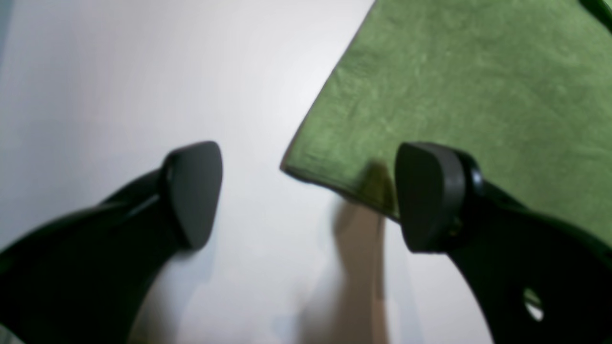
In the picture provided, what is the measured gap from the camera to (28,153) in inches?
4.64

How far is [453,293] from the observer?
14.3cm

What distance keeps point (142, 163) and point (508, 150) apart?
7.82 inches

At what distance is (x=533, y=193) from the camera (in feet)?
0.497

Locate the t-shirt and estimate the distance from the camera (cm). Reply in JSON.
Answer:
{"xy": [454, 71], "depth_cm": 15.1}

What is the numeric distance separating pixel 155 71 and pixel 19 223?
0.301 feet

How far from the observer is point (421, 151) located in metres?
0.080

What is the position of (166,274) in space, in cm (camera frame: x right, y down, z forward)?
(-6.7, 4.6, 12.0)

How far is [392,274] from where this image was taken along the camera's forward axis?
0.137 metres

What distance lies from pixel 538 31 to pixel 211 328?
25.7 cm

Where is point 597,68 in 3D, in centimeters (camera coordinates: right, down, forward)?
(19.1, -7.1, 16.8)

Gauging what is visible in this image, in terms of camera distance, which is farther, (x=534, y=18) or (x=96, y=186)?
(x=534, y=18)

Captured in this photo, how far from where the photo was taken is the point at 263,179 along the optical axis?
13.3 cm

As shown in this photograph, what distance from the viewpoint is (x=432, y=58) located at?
0.149 metres

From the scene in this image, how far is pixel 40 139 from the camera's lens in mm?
119

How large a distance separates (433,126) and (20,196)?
20.7 centimetres
